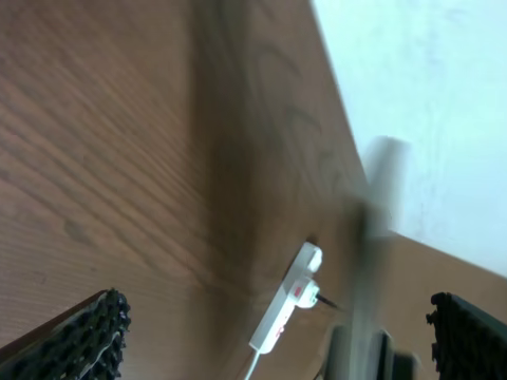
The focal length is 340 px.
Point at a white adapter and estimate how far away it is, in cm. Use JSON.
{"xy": [299, 289], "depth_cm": 59.1}
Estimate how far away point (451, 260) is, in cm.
94.2
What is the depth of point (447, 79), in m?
0.412
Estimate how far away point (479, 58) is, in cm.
36.4
